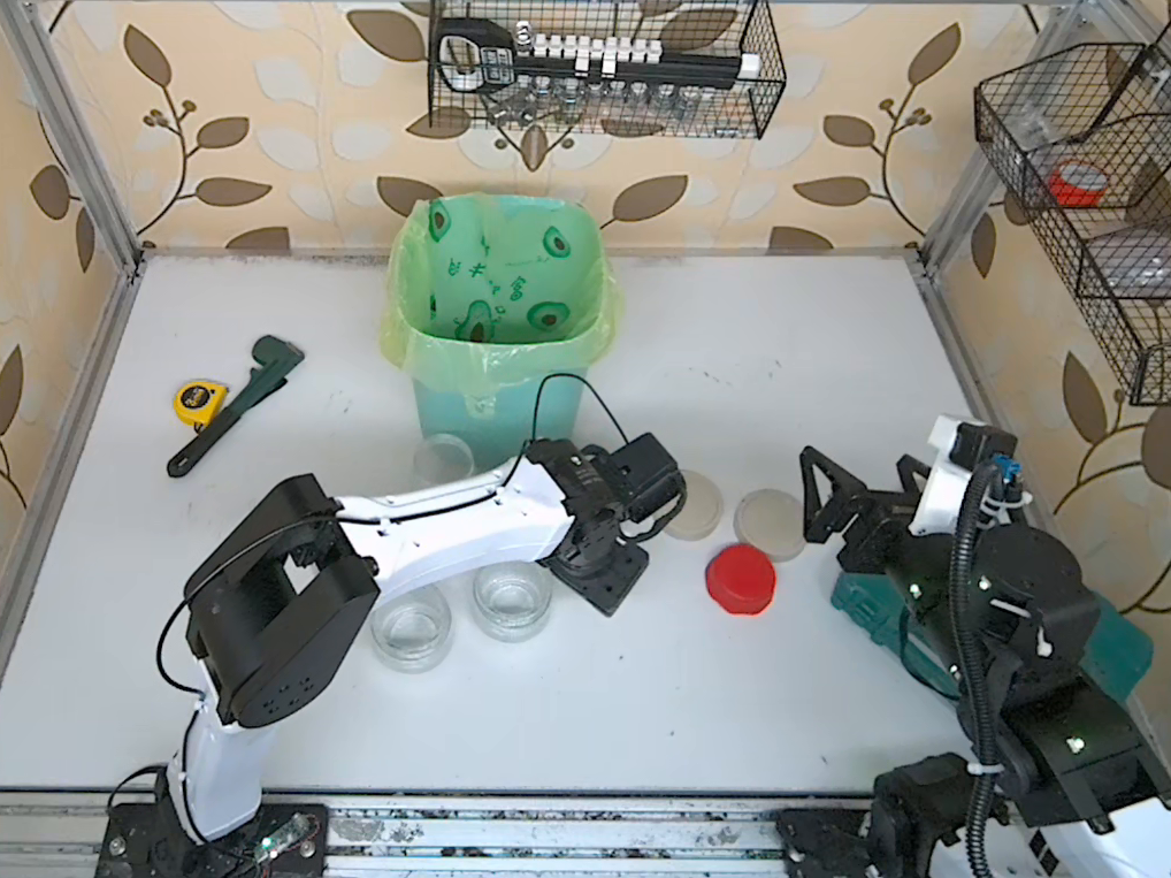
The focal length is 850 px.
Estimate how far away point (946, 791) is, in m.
0.656
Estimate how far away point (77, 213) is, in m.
1.156
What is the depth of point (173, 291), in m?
1.220
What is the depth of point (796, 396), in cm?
108.0
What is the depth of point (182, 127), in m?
1.100
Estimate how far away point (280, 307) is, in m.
1.218
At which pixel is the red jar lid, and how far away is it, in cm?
(741, 578), 90.0 cm
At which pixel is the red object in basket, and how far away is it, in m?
(1066, 195), 0.822 m
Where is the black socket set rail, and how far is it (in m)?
(487, 53), 0.840 m
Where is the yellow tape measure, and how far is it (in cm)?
(196, 402), 103.6 cm
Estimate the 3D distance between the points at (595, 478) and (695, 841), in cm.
38.1
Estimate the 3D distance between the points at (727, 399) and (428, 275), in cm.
42.1
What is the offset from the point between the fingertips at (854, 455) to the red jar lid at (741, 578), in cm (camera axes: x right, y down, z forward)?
-4.2, 15.5, 17.6
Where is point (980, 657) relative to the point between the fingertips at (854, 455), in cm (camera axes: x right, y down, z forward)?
0.8, 10.9, -16.9
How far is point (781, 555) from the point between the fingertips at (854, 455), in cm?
23.5
